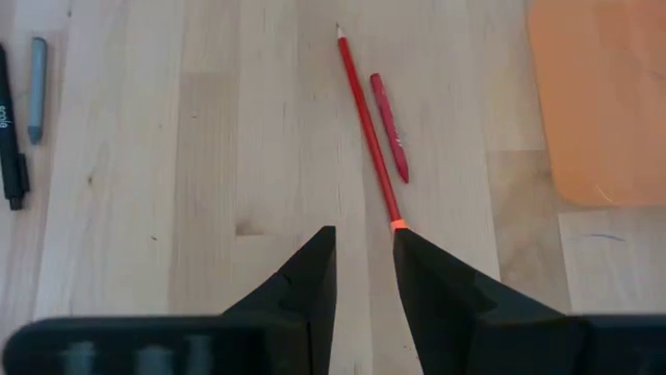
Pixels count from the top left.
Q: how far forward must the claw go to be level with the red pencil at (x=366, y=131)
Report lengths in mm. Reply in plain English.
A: Still 159 millimeters.
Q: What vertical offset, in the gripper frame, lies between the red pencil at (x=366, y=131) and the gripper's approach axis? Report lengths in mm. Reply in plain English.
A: Target offset 4 millimeters up.
